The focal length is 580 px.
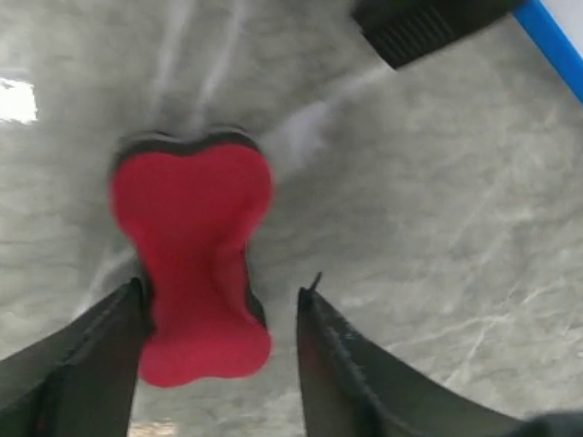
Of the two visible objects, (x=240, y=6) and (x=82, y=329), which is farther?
(x=240, y=6)

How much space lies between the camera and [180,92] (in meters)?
0.141

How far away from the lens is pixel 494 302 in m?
0.202

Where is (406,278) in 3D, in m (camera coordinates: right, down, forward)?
(0.036, 0.019, 0.187)

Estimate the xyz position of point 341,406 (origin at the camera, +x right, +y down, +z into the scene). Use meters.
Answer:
(0.007, 0.027, 0.084)

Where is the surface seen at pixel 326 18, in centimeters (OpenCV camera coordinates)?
(0.8, -4.8, 14.1)

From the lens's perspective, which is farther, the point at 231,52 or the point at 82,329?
the point at 231,52

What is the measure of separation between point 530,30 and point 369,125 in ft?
0.145

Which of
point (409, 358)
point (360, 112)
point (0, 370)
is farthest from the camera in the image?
point (409, 358)

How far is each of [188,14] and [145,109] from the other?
2.5cm

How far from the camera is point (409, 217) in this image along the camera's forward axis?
0.578ft

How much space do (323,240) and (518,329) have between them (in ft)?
0.286

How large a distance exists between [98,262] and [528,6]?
0.398ft

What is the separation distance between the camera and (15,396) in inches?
2.94

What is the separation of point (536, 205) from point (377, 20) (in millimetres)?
93

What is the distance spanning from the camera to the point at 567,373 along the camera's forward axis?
0.755 ft

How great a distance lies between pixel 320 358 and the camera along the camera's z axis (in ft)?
0.340

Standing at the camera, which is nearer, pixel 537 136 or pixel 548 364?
pixel 537 136

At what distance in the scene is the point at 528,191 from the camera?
182 mm

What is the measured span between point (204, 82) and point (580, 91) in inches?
3.47

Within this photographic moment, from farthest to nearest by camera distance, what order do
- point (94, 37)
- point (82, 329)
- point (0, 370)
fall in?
point (94, 37) > point (82, 329) > point (0, 370)

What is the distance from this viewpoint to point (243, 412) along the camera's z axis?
0.200 meters

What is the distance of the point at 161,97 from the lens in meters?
0.140
